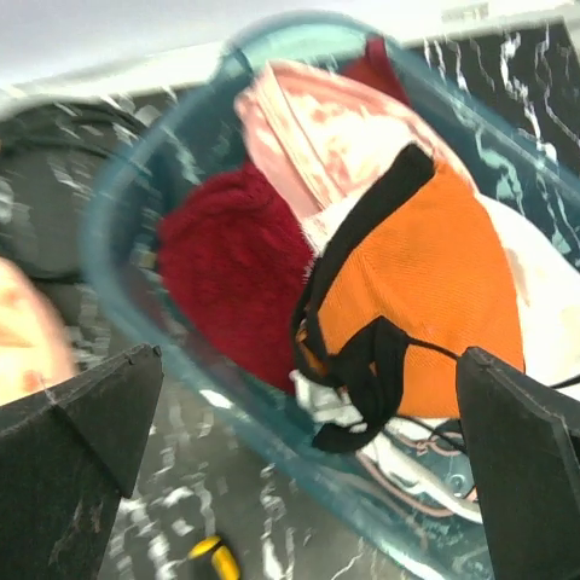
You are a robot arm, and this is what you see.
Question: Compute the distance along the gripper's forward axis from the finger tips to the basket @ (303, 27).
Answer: Approximately 277 mm.

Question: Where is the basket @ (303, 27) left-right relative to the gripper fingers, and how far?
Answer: Left 8 mm.

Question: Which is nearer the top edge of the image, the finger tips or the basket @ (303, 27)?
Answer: The basket @ (303, 27).

